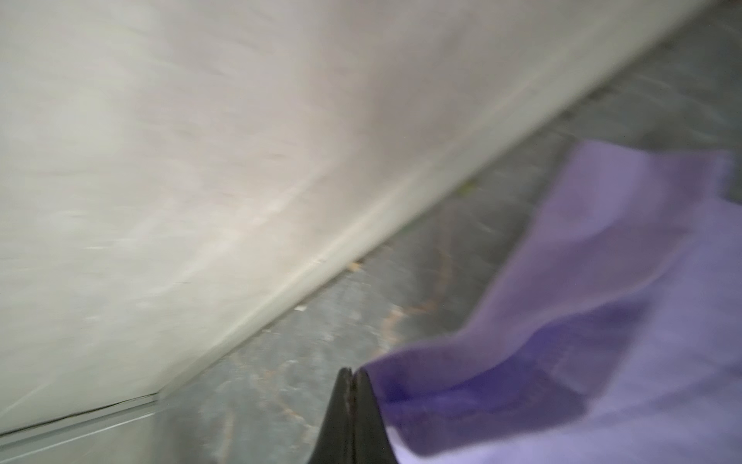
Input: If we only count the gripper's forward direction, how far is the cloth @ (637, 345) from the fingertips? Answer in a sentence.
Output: For the fingertips to be even with the cloth @ (637, 345), the arm must advance 1.4 cm.
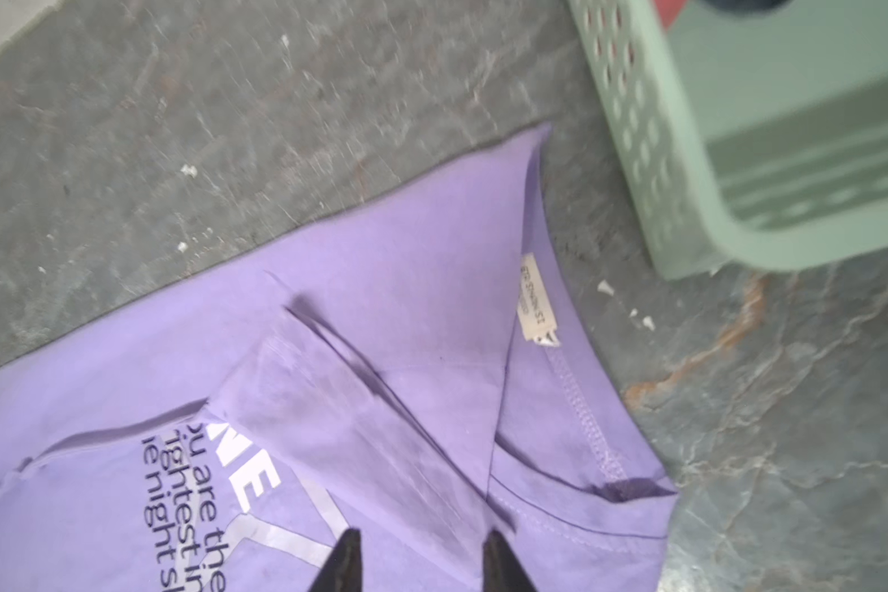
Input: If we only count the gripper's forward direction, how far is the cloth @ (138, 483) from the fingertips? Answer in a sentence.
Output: For the fingertips to be even with the cloth @ (138, 483), the arm must advance 13.3 cm.
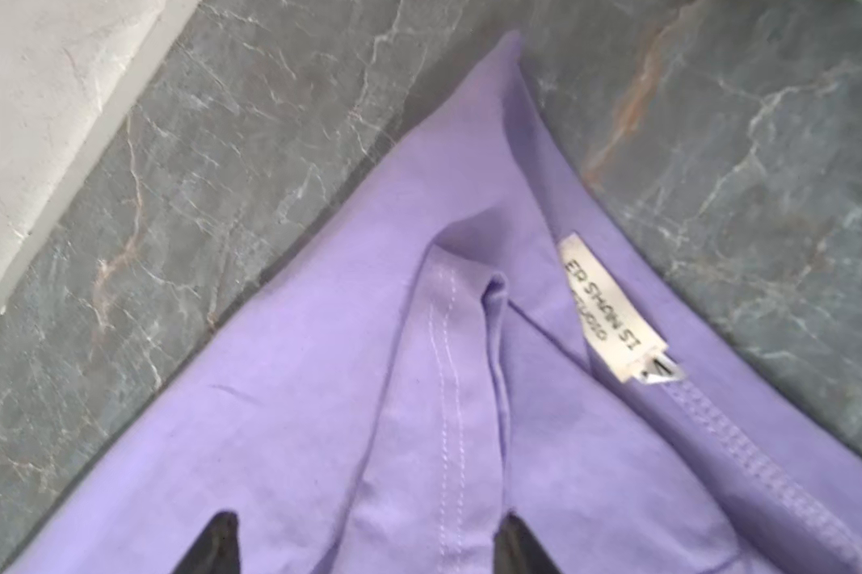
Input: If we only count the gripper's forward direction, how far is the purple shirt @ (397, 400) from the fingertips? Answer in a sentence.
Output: For the fingertips to be even with the purple shirt @ (397, 400), the arm must advance 8.2 cm.
